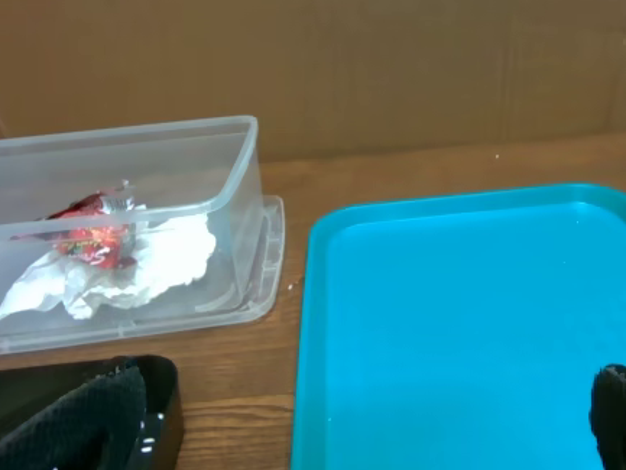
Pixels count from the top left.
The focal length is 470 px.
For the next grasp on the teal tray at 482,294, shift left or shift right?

right

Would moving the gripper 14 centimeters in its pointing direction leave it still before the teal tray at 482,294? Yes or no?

yes

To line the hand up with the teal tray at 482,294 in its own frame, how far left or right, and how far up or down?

right: 8.6 centimeters; down: 14.1 centimeters

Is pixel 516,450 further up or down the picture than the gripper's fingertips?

down

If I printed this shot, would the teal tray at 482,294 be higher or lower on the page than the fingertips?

higher

